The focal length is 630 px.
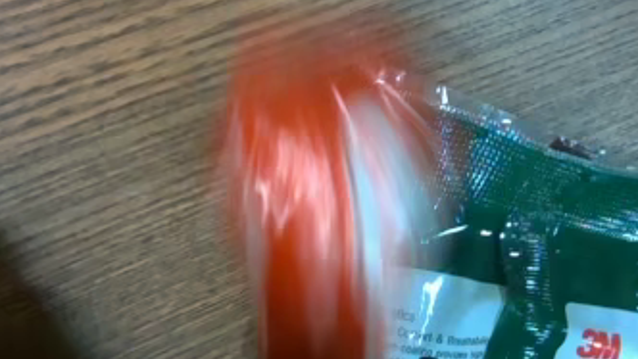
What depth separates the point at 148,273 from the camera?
0.139m

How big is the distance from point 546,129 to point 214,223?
9.0 centimetres

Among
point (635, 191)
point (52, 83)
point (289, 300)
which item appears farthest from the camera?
point (635, 191)

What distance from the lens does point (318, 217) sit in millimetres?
143

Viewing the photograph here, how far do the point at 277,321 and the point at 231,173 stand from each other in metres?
0.037

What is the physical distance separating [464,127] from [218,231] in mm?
65

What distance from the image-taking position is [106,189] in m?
0.132

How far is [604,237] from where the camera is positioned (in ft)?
0.551

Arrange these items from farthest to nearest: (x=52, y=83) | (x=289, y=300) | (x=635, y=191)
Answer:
1. (x=635, y=191)
2. (x=289, y=300)
3. (x=52, y=83)

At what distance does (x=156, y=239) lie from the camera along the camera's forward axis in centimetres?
13.8

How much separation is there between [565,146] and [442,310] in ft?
0.183

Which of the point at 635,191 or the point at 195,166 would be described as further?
the point at 635,191

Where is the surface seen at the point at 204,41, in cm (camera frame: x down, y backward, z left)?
(-2.9, -13.2, 2.4)

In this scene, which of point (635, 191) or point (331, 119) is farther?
point (635, 191)

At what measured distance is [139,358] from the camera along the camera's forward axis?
0.143 m

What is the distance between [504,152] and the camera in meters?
0.157

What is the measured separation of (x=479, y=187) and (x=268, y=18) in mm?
66

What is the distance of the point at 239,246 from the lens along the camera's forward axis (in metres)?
0.144

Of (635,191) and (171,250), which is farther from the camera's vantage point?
(635,191)

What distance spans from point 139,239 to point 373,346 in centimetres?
6.0

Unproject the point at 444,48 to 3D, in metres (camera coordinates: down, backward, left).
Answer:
(-0.032, -0.150, -0.031)

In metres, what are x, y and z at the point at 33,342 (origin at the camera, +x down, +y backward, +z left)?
(0.035, -0.135, 0.060)

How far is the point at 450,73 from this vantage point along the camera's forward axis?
15.1cm
